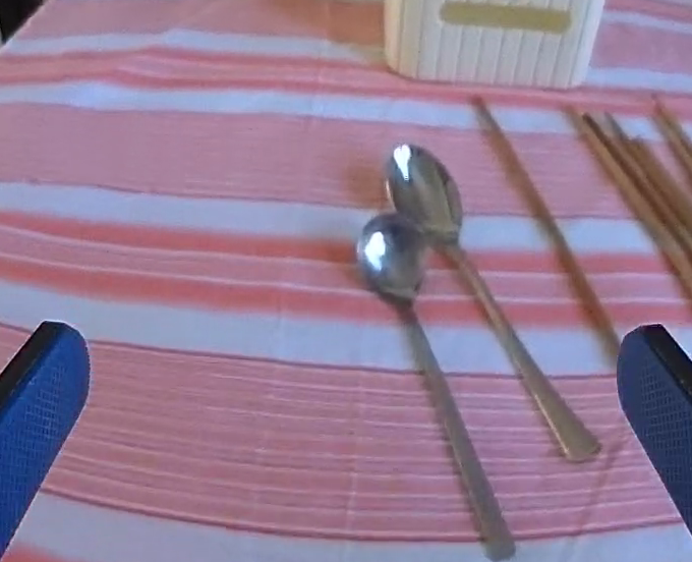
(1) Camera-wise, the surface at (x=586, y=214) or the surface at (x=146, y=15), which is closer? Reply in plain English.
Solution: It looks like the surface at (x=586, y=214) is nearer.
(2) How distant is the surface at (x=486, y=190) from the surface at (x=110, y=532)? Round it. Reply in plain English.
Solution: Approximately 11 inches.
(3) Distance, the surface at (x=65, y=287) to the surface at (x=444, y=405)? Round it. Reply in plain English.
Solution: It comes to 8 inches.
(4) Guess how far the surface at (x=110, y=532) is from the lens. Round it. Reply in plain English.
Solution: Estimated at 9 inches.
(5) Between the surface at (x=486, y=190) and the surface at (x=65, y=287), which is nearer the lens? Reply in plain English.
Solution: The surface at (x=65, y=287).
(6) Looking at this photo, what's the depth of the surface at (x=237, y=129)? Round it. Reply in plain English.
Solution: Approximately 16 inches.
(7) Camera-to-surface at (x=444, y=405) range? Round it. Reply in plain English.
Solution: Maybe 11 inches.
